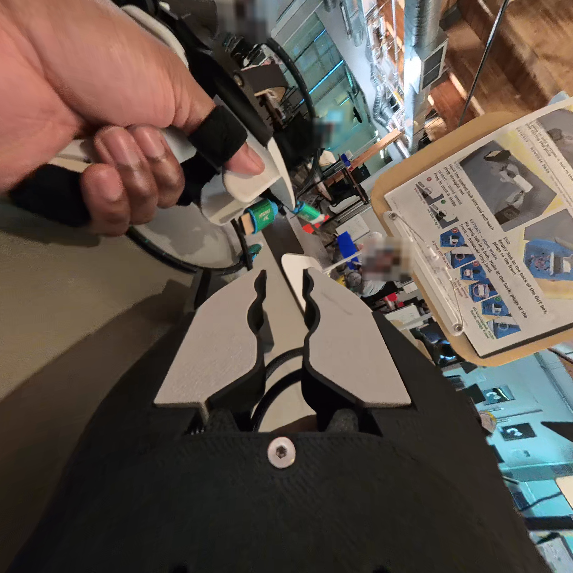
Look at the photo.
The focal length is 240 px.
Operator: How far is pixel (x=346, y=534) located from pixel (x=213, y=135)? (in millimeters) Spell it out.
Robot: One hundred sixty-two millimetres
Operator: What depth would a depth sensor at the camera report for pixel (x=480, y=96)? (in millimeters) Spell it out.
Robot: Three thousand three hundred ninety millimetres
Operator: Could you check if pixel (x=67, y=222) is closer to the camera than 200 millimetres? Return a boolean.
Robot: True
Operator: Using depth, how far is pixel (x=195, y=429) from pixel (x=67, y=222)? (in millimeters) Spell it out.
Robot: One hundred fifteen millimetres
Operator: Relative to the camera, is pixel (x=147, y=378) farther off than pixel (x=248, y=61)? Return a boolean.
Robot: False
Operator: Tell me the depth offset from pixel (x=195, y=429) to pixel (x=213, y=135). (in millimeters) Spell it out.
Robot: Seventy millimetres
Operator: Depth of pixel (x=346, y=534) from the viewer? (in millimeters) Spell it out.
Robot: Forty millimetres
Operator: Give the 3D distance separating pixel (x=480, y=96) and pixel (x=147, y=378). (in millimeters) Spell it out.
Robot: Five thousand one hundred nine millimetres
